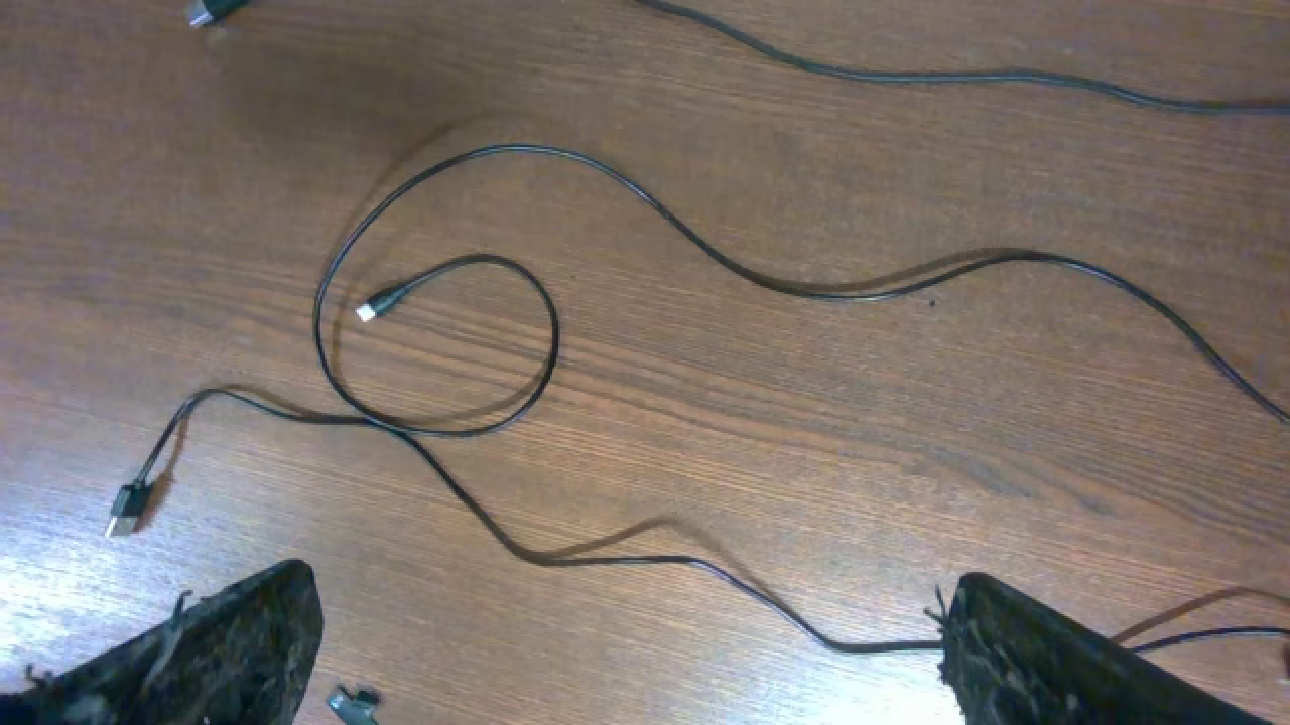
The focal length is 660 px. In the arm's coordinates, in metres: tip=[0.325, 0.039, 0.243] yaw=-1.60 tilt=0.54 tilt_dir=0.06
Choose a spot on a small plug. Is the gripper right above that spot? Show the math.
Small plug: pixel (132, 496)
Spot straight below the gripper: (666, 481)
Gap right in the image ≈ -0.295 m
Gap up in the image ≈ -0.012 m
Image right, in the arm's axes = (cos(yaw), sin(yaw)) = (cos(-1.60), sin(-1.60)) = (-0.029, -1.000)
Image up, in the arm's axes = (-sin(yaw), cos(yaw)) = (1.000, -0.029)
Move = gap right · image right + gap up · image up = -0.295 · (-0.029, -1.000) + (-0.012) · (1.000, -0.029) = (-0.003, 0.295) m
Goal = tip + move = (0.325, 0.039) + (-0.003, 0.295) = (0.322, 0.334) m
Distance to move = √((-0.003)² + 0.295²) = 0.295 m
Lined up (within 0.02 m)? 0.295 ≥ 0.02, so no
